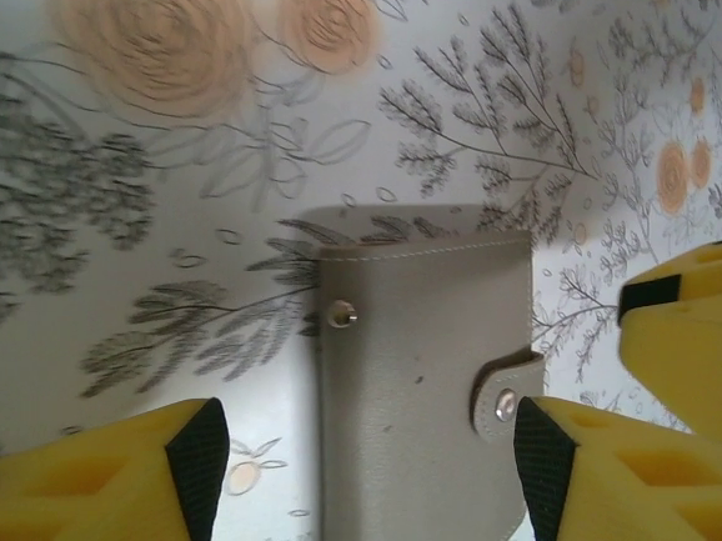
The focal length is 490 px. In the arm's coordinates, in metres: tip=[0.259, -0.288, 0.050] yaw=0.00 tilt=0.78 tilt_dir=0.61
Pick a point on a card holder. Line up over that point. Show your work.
Card holder: pixel (427, 360)
Going straight down, the gripper lands at: (281, 377)
Gap right in the image ~ 0.035 m
Gap up in the image ~ 0.001 m
Image right, in the arm's axes = (cos(yaw), sin(yaw)) = (cos(0.00), sin(0.00)) = (1.000, 0.000)
Image up, in the arm's axes = (-sin(yaw), cos(yaw)) = (0.000, 1.000)
Move = gap right * image right + gap up * image up = 0.035 * (1.000, 0.000) + 0.001 * (0.000, 1.000) = (0.035, 0.001) m
Goal = tip + move = (0.259, -0.288) + (0.035, 0.001) = (0.294, -0.287) m
Distance to move = sqrt(0.035**2 + 0.001**2) = 0.035 m
Lined up to begin with (within 0.02 m)? 0.035 >= 0.02, so no
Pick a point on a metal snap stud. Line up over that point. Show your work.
Metal snap stud: pixel (505, 402)
Going straight down, the gripper lands at: (281, 377)
Gap right in the image ~ 0.067 m
Gap up in the image ~ -0.018 m
Image right, in the arm's axes = (cos(yaw), sin(yaw)) = (cos(0.00), sin(0.00)) = (1.000, 0.000)
Image up, in the arm's axes = (-sin(yaw), cos(yaw)) = (0.000, 1.000)
Move = gap right * image right + gap up * image up = 0.067 * (1.000, 0.000) + (-0.018) * (0.000, 1.000) = (0.067, -0.018) m
Goal = tip + move = (0.259, -0.288) + (0.067, -0.018) = (0.326, -0.306) m
Distance to move = sqrt(0.067**2 + (-0.018)**2) = 0.069 m
Lined up to begin with (within 0.02 m)? 0.069 >= 0.02, so no
